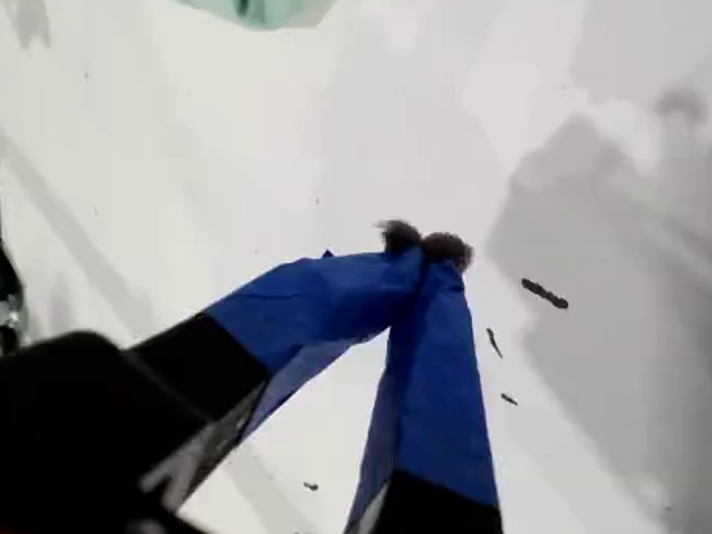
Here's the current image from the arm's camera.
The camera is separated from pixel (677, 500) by 0.162 m.
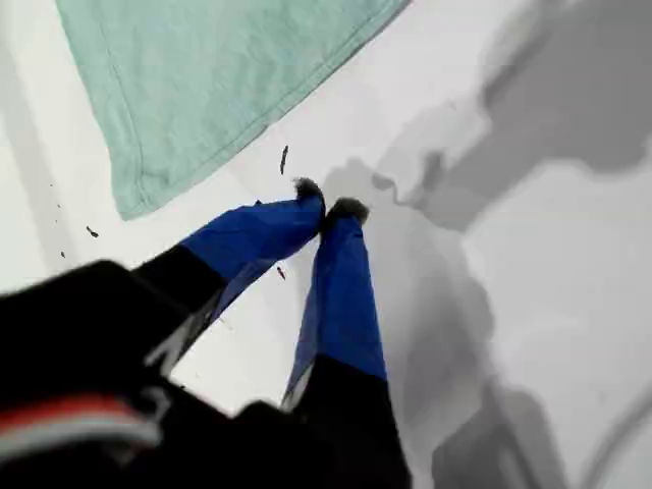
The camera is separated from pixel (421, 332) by 0.167 m.
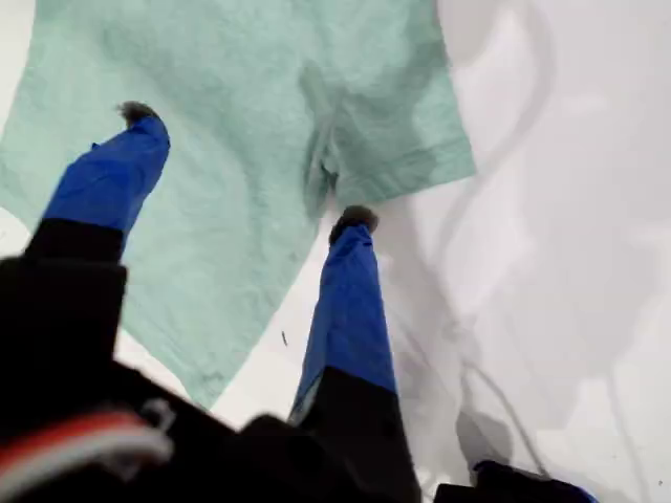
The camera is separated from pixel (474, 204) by 0.286 m.
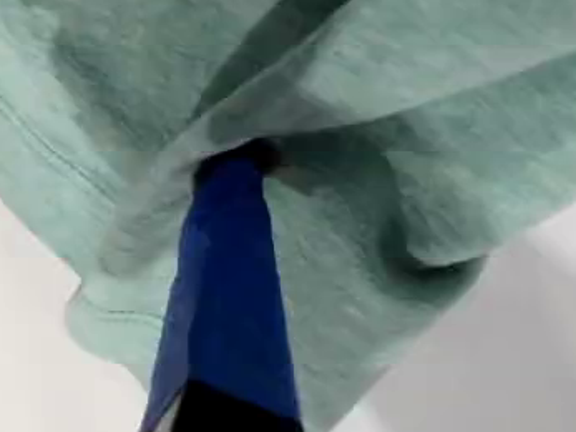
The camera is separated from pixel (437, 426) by 0.158 m.
